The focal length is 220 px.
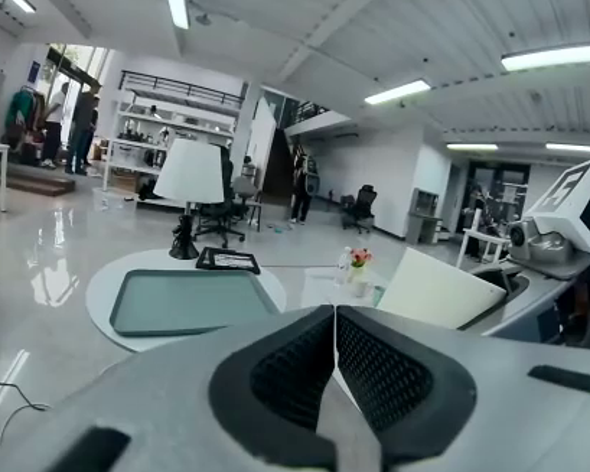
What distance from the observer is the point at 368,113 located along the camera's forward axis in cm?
416.8

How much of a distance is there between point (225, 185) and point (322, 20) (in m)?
2.267

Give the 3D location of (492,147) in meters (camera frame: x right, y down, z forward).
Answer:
(4.077, -1.732, 3.158)

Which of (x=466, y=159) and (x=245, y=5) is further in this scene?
(x=466, y=159)

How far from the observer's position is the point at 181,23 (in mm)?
1783

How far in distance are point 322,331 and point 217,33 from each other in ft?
13.041

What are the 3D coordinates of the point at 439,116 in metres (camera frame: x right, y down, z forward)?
(2.861, -2.374, 3.350)

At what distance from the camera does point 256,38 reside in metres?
2.421

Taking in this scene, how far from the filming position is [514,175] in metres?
3.657

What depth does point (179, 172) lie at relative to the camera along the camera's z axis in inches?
22.14

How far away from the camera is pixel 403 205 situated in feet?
14.708

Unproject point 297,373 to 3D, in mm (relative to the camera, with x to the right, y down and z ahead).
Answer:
(0, 58, 87)

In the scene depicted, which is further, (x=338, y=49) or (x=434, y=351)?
(x=338, y=49)

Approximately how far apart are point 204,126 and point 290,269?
268.1 cm

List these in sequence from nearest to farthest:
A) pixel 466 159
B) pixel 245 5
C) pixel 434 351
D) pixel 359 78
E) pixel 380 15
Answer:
pixel 434 351 < pixel 380 15 < pixel 245 5 < pixel 359 78 < pixel 466 159

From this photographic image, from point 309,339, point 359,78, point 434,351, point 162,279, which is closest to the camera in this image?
point 434,351

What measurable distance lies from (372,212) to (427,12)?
4328mm

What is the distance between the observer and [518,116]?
2.154 m

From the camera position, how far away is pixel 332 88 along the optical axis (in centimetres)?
360.0

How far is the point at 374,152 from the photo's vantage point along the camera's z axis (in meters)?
4.913

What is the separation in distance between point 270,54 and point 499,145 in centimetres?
504.6

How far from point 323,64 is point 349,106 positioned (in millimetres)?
1499

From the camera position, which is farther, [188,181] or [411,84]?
[411,84]
